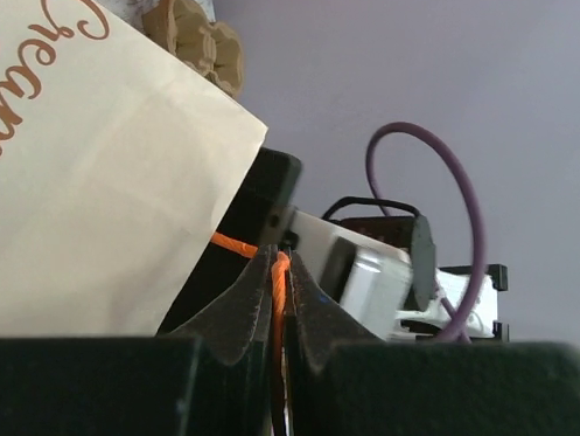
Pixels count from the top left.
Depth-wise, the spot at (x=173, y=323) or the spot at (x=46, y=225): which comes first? the spot at (x=46, y=225)
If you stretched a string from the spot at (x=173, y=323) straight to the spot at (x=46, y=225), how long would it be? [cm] approximately 10.0 cm
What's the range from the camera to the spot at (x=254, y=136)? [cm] approximately 18.2 cm
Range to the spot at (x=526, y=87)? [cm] approximately 71.1 cm
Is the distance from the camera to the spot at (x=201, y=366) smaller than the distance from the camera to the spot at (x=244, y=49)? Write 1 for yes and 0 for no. 1
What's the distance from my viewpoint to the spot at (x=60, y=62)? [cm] approximately 14.1 cm
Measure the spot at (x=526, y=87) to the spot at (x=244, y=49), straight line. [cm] approximately 48.5 cm
